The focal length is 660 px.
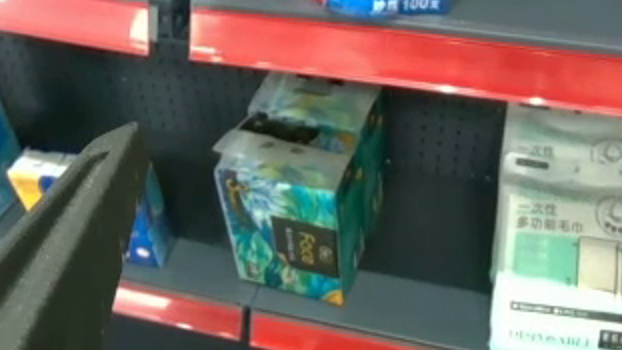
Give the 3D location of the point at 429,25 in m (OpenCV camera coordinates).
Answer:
(0.083, -0.104, 0.455)

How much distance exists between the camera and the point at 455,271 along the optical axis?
0.760m

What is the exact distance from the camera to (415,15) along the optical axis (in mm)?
468

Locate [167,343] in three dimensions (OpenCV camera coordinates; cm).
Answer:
(-22.7, 26.8, 105.6)

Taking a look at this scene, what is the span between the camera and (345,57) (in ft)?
1.545

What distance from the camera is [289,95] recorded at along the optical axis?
0.711 meters

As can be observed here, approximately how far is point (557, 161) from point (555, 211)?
0.205 ft

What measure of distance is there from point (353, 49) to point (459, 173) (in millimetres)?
438

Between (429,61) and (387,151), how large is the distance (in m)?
0.414

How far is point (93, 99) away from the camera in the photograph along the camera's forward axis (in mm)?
908

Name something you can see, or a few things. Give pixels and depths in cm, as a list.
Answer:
- white-green pack [575,243]: 68.2 cm
- teal box [295,181]: 62.9 cm

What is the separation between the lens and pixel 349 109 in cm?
69.5

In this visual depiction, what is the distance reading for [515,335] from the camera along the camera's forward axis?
663 mm

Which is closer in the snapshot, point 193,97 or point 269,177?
point 269,177

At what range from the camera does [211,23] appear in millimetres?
490

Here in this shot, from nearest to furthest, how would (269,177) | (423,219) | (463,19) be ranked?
(463,19), (269,177), (423,219)

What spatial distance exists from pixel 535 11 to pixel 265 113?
0.312m

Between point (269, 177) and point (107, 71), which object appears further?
point (107, 71)
